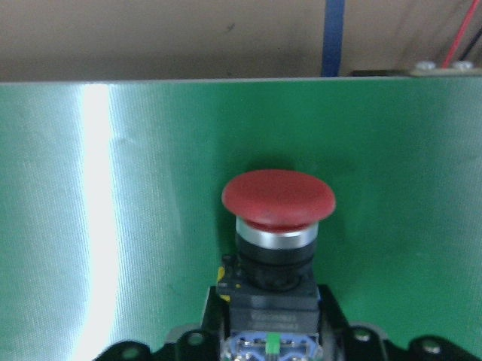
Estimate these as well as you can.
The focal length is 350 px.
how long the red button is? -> 42 mm
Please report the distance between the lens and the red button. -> 126 mm
